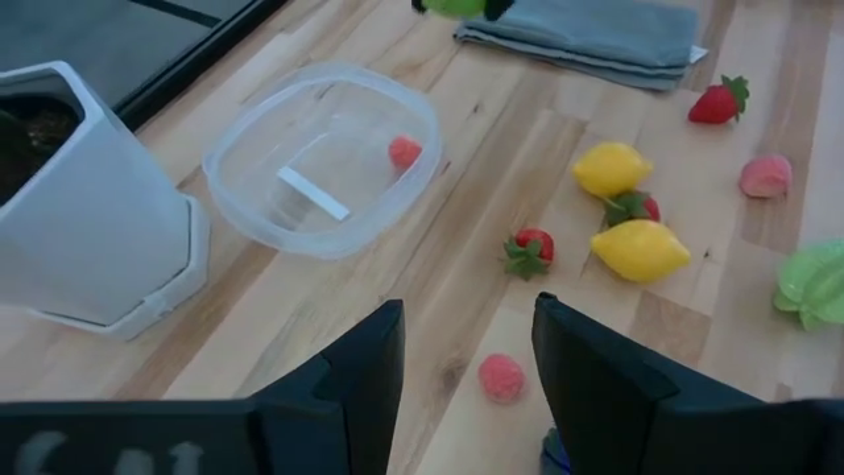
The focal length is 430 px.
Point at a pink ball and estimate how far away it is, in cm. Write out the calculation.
Position in the image: (499, 371)
Endpoints: (501, 354), (501, 403)
Span in the image = 403 - 354 = 49 px
Real span ≈ 3.0 cm
Distance from the camera = focal length · real span / span in the image = 430 · 3.0 / 49 = 26.3 cm
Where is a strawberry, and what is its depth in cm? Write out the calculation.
Position in the image: (722, 103)
Endpoints: (718, 85), (718, 123)
Span in the image = 123 - 85 = 38 px
Real span ≈ 3.2 cm
Distance from the camera = focal length · real span / span in the image = 430 · 3.2 / 38 = 36.2 cm
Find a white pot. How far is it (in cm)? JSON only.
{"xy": [103, 232], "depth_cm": 25.0}
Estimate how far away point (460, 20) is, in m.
0.49
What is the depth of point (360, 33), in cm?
49.0
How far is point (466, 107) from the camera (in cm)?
41.5
